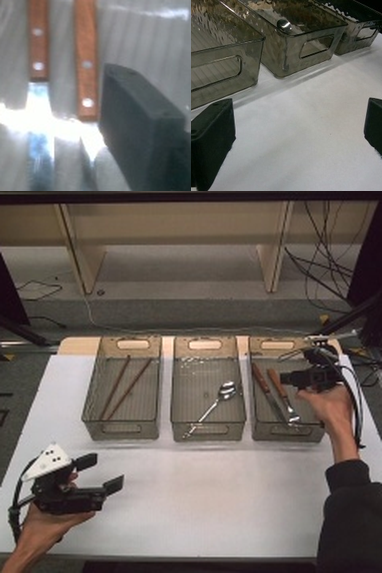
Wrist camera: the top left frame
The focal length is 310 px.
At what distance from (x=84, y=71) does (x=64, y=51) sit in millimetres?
26

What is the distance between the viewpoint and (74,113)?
0.217 meters

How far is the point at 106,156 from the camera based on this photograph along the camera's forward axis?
0.209m

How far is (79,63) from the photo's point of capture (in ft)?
0.725

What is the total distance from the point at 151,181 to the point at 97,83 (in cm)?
14.5

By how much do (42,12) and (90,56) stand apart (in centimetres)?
5.0

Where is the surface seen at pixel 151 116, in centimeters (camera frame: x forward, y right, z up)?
(7.6, 1.2, -0.4)

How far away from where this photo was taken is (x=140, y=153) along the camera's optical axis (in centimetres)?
8.1

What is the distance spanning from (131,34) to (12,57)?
3.58 inches

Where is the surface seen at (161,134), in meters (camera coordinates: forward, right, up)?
(0.076, 0.014, -0.009)

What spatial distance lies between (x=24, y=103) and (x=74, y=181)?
0.062 m

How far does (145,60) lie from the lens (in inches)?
9.21

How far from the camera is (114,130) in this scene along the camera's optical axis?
0.094 metres

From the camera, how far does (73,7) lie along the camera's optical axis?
0.809ft

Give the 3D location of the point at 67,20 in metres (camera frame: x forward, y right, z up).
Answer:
(0.242, -0.022, 0.059)

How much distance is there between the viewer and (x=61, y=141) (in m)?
0.210

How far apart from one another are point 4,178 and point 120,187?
7.2cm

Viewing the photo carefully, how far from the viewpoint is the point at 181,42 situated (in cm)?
24.1
